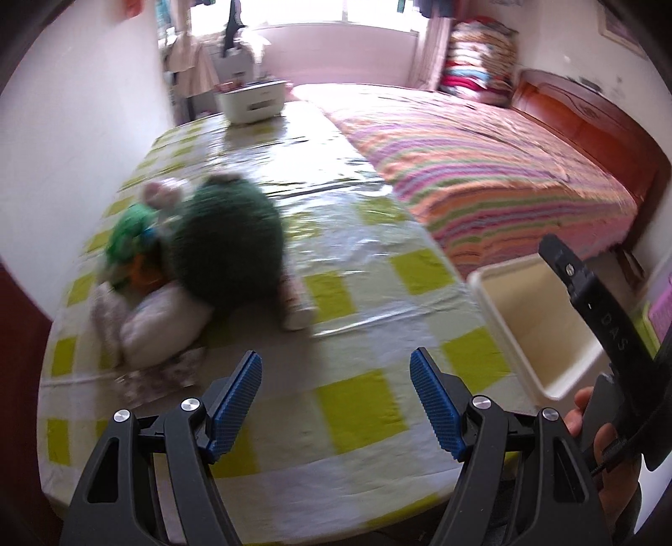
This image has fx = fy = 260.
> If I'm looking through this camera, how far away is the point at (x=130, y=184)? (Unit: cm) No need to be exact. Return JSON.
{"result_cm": 42}
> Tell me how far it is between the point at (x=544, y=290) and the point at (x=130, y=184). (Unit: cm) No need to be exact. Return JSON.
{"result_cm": 84}
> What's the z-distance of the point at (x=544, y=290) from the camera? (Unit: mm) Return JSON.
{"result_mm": 308}
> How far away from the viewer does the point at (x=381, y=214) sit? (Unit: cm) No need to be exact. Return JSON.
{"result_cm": 32}
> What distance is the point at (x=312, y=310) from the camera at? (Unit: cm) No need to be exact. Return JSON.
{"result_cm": 20}
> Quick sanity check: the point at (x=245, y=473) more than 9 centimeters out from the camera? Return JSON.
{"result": true}
